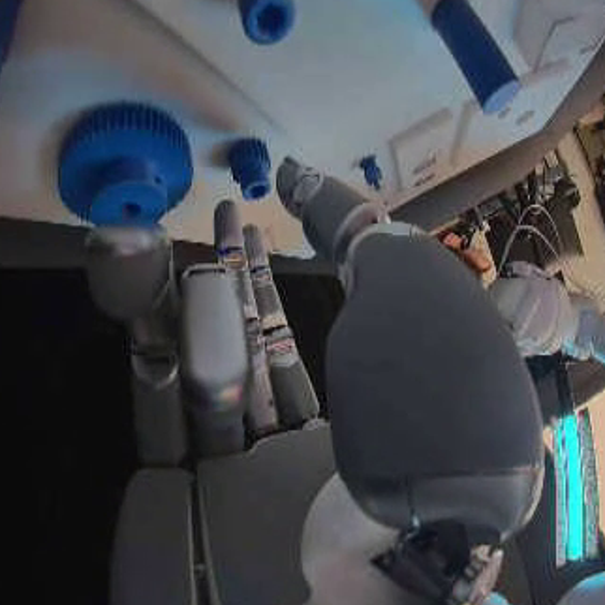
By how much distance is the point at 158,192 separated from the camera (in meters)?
0.091

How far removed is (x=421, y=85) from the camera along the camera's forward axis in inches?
4.20

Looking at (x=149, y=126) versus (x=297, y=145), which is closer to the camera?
(x=149, y=126)

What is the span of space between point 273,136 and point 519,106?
8.32 inches

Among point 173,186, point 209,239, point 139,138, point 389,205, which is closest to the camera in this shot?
point 139,138

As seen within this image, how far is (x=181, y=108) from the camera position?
0.276 feet

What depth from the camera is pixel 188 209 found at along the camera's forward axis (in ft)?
0.492

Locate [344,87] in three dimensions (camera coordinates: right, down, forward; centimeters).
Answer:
(1.8, -7.7, 9.6)

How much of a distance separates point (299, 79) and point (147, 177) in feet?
0.219

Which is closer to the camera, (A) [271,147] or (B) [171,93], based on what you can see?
(B) [171,93]

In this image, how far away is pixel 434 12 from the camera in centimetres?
6.1

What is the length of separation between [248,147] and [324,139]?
0.140 feet

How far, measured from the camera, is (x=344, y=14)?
0.201ft

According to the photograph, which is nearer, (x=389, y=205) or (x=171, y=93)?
(x=171, y=93)

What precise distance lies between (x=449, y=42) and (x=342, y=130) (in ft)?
0.248

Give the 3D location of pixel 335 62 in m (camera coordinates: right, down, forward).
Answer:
(0.012, -0.075, 0.081)

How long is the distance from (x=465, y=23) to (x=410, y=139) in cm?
10.4

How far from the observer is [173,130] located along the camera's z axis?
86 millimetres

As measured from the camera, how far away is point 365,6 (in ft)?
0.195

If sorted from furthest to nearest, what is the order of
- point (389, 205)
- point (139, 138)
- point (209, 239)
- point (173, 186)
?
point (389, 205) > point (209, 239) > point (173, 186) > point (139, 138)

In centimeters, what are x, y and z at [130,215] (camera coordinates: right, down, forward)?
(-7.5, -2.9, 9.3)

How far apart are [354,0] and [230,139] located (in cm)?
7.7

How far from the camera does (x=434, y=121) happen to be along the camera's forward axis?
0.474 feet
